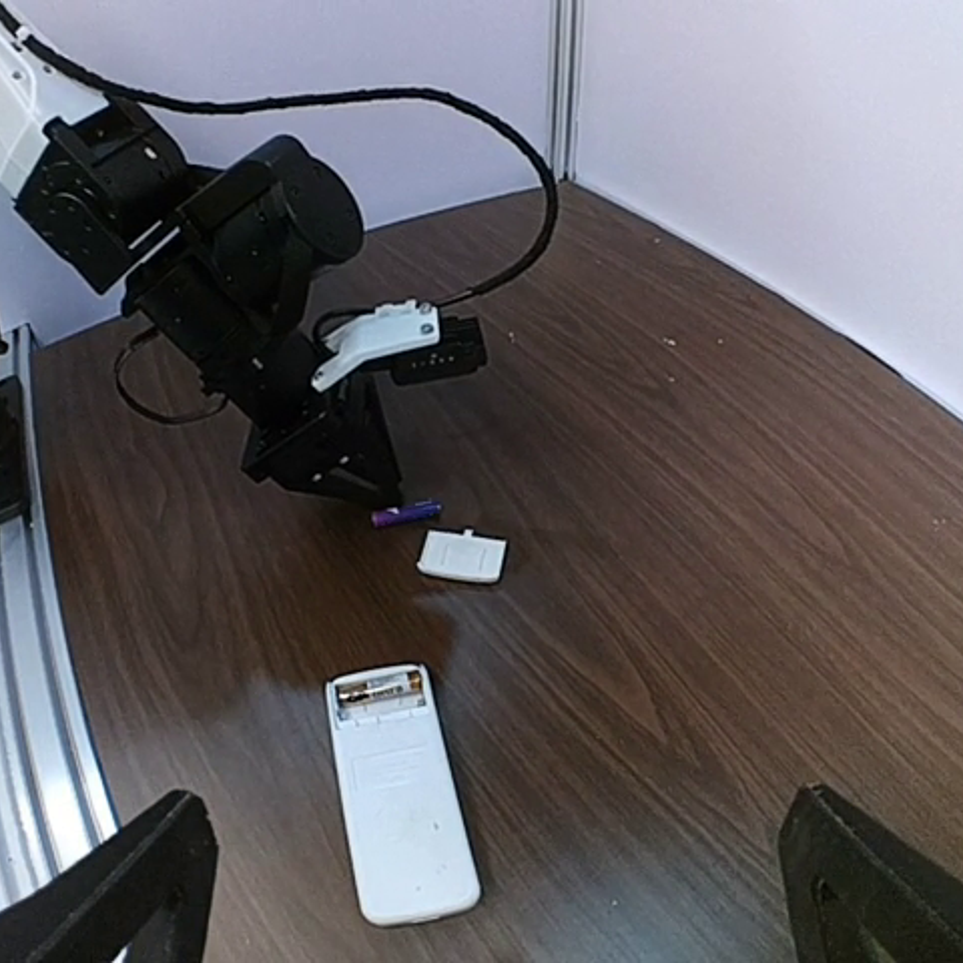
side shift to align with the blue-purple battery (centimetres; positive means right):
-4.2
the blue-purple battery distance along gripper axis (centimetres):
32.7
